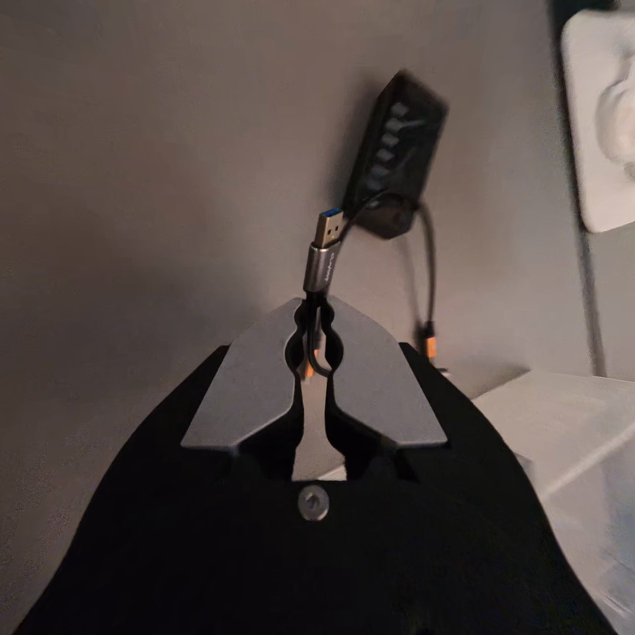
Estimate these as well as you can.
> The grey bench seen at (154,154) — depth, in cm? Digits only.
16.2
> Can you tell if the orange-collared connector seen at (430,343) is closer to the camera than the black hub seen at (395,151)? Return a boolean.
false
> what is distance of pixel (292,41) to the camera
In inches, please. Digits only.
7.3
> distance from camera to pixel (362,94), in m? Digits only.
0.206
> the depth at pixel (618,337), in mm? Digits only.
337
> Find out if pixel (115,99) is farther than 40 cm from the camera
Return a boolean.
false
